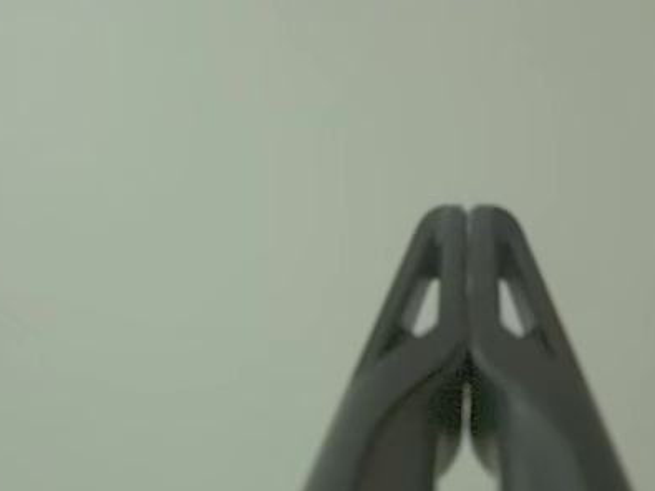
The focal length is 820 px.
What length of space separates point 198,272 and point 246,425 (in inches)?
7.20

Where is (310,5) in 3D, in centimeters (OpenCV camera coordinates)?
(-1.3, -18.3, 63.3)

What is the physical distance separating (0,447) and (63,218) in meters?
0.29

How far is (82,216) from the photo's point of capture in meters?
0.76

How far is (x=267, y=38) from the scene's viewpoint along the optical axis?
0.65 metres

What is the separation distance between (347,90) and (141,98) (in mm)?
165

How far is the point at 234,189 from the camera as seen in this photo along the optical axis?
0.72 metres

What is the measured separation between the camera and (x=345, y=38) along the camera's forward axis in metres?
0.64

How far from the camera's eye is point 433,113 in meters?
0.66

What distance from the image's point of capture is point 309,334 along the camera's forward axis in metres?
0.79

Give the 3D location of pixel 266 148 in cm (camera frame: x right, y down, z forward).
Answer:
(-5.0, -8.0, 70.0)

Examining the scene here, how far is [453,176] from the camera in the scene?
68.8 cm

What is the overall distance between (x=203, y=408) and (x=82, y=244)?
8.07 inches

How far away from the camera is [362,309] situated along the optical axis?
768 mm

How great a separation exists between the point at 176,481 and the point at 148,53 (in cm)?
46.4

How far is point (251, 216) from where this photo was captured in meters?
0.73

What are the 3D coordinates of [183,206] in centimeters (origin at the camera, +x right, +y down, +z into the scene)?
(-12.1, -3.3, 73.8)
